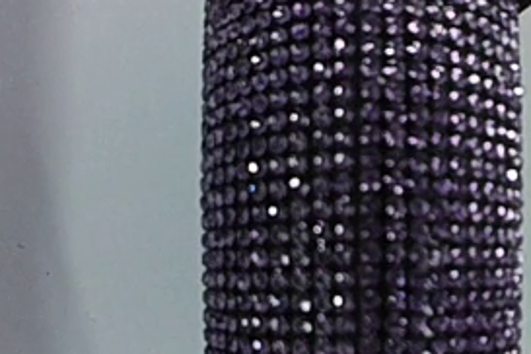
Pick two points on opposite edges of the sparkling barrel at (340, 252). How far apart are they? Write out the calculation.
True span ≈ 3.6 cm
Opposite edges: (203, 252), (522, 252)
Apparent span = 522 − 203 = 319 px
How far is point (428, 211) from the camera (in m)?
0.068
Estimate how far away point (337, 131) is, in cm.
6.7
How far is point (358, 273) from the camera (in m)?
0.067
